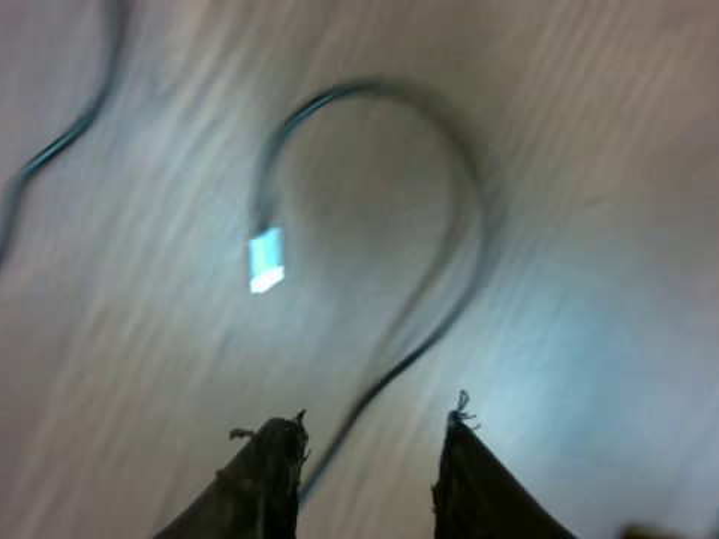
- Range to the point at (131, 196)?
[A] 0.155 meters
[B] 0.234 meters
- [B] 0.234 meters
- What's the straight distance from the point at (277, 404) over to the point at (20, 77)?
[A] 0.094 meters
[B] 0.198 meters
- [B] 0.198 meters
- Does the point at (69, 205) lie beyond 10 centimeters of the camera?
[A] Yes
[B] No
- [A] Yes
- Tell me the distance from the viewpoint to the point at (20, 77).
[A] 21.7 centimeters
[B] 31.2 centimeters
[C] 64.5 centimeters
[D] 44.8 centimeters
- [A] 21.7 centimeters
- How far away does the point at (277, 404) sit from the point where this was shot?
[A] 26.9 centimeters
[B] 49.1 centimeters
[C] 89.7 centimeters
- [A] 26.9 centimeters
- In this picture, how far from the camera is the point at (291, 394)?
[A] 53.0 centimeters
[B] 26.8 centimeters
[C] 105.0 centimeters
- [B] 26.8 centimeters
